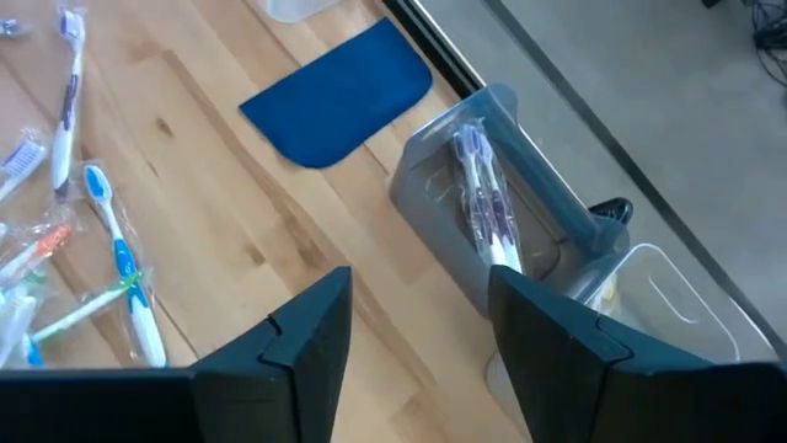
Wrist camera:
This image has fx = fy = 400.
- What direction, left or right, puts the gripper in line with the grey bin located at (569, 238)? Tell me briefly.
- Right!
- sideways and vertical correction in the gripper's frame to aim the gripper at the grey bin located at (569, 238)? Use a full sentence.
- Move the gripper 17.8 cm to the right and 11.3 cm down.
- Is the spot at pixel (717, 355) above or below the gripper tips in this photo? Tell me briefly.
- In the photo, the spot at pixel (717, 355) is below the gripper tips.
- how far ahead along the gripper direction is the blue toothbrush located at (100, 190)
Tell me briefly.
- Close to 21.0 cm.
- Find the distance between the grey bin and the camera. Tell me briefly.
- It's roughly 42.2 cm from the lens.
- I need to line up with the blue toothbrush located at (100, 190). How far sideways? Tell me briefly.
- It's 24.5 cm to the left.
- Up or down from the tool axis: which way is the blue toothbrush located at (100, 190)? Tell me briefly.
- Go down.
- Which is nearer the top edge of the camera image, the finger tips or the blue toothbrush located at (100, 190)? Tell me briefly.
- The blue toothbrush located at (100, 190) is closer to the top edge than the finger tips.
